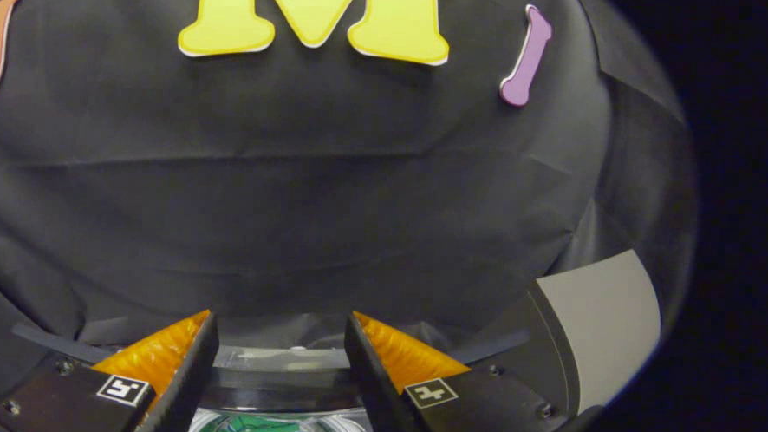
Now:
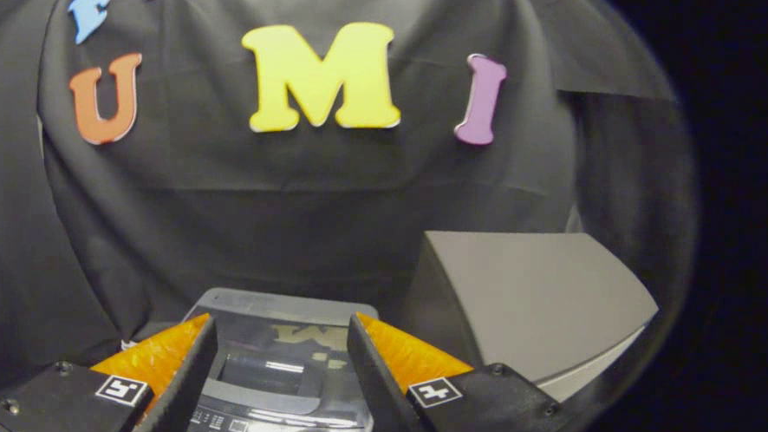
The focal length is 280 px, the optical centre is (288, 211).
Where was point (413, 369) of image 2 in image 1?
on the gripper
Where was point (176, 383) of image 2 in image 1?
on the gripper
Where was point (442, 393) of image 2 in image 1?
on the gripper
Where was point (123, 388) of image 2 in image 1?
on the gripper
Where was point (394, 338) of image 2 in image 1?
on the gripper
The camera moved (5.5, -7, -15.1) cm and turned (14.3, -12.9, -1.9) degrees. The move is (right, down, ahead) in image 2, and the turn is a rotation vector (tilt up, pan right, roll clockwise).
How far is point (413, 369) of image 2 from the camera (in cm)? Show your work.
Match in image 1: it moves with the camera, so can't triangulate
Depth by eye ≈ 8.6 cm
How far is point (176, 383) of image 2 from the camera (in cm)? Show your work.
Match in image 1: it moves with the camera, so can't triangulate
Depth by eye ≈ 7.6 cm
